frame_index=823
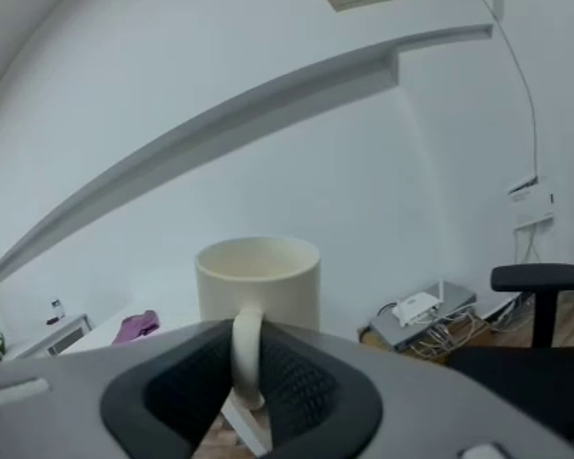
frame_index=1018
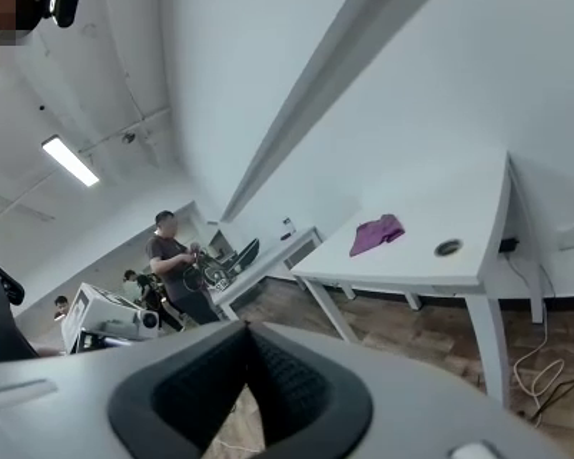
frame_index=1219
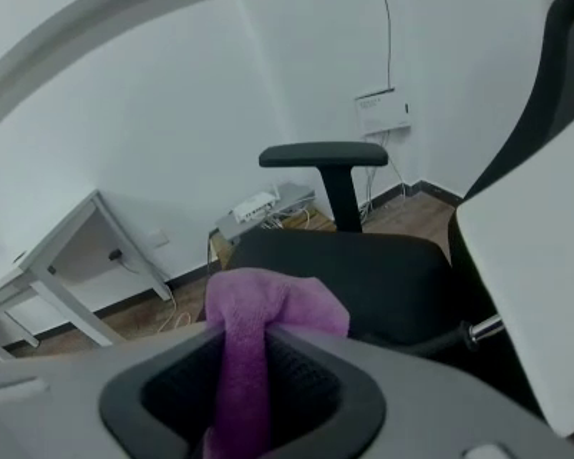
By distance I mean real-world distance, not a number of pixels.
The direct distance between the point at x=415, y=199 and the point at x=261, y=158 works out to 117.4 cm.
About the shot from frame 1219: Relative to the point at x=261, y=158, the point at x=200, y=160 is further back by 48.2 cm.
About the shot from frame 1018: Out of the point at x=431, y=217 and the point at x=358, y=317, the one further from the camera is the point at x=358, y=317.
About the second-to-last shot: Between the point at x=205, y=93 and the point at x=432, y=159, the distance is 170.5 cm.
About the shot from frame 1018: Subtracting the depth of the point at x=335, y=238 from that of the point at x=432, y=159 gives -27.2 cm.
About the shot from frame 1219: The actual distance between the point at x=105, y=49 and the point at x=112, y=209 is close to 71.9 cm.
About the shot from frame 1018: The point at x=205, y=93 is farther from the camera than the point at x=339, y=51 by 75.7 cm.
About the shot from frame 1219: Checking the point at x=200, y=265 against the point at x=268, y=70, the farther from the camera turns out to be the point at x=200, y=265.
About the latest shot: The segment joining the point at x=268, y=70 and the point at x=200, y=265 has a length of 106.2 cm.
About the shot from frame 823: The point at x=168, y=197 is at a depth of 94.5 cm.
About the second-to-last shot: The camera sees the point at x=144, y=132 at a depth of 245.3 cm.
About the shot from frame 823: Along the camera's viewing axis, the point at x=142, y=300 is 102.3 cm out.
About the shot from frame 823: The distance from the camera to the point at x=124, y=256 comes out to 101.4 cm.
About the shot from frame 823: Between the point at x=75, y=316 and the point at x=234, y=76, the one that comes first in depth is the point at x=234, y=76.
